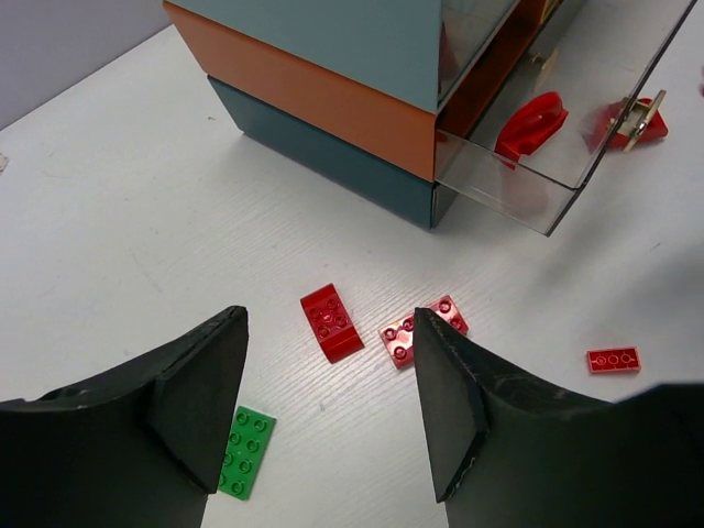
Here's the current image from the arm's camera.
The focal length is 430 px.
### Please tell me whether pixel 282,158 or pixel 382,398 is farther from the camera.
Pixel 282,158

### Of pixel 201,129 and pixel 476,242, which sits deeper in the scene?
Pixel 201,129

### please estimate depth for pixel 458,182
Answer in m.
0.285 meters

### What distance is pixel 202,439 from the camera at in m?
0.105 meters

